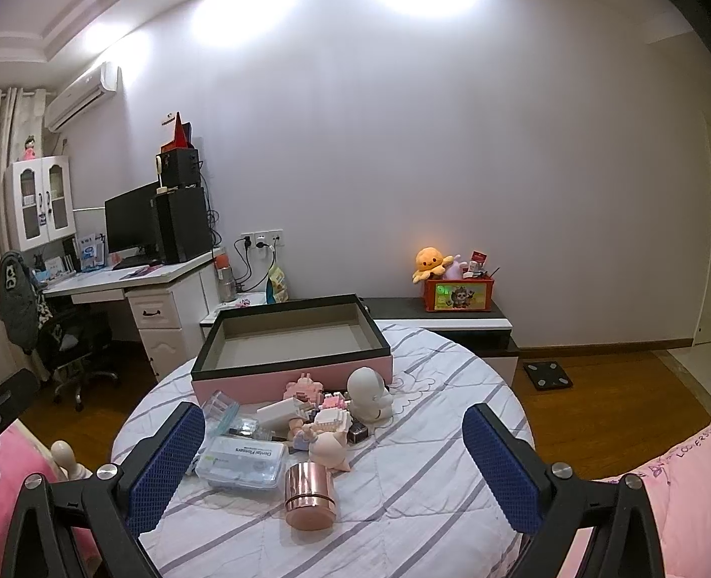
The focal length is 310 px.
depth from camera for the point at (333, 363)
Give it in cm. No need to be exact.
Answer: around 40 cm
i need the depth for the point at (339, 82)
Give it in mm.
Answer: around 1342 mm
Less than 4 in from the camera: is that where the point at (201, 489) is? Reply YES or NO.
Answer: NO
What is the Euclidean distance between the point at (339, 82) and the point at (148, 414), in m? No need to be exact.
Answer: around 1.61 m
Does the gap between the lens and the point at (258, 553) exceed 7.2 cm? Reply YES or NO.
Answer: YES
